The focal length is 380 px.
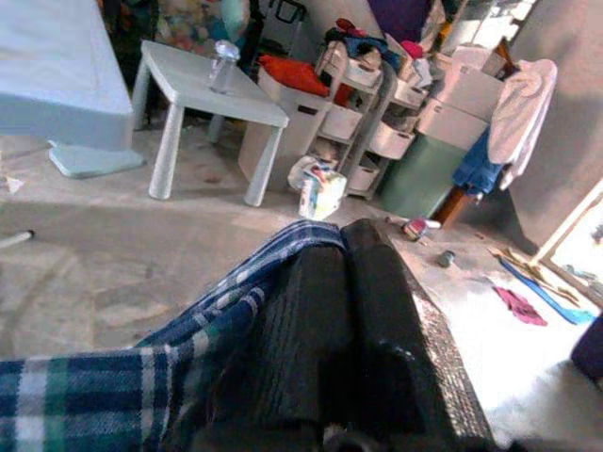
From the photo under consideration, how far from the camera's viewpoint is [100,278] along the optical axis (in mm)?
1079

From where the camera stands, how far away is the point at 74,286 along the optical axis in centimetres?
102.6

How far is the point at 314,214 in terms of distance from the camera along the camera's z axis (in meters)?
1.786

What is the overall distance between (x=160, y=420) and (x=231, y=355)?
20 mm

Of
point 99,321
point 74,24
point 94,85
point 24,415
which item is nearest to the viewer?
point 24,415

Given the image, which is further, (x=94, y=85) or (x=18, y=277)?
(x=18, y=277)

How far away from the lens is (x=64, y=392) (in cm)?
7.6

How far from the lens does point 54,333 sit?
0.907 m

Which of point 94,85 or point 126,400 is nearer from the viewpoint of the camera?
point 126,400

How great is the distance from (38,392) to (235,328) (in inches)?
1.59

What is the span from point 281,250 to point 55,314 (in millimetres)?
1075

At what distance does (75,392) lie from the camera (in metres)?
0.076

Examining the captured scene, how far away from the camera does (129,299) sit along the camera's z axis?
105.6 centimetres

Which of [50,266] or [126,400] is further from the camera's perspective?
[50,266]

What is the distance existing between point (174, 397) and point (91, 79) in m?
0.464

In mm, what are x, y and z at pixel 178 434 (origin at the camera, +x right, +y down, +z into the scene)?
(-23, 41, 74)

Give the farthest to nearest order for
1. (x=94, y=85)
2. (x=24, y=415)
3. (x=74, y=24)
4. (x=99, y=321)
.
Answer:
(x=99, y=321), (x=74, y=24), (x=94, y=85), (x=24, y=415)

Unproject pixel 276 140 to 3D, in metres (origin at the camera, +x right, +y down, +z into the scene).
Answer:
(-0.100, -0.333, 1.599)

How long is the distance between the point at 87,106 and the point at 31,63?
0.103 meters

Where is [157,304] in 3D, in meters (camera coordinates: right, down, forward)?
(-0.402, 0.236, 1.079)

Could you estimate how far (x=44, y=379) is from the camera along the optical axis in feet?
0.252

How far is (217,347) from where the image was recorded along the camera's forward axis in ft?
0.254
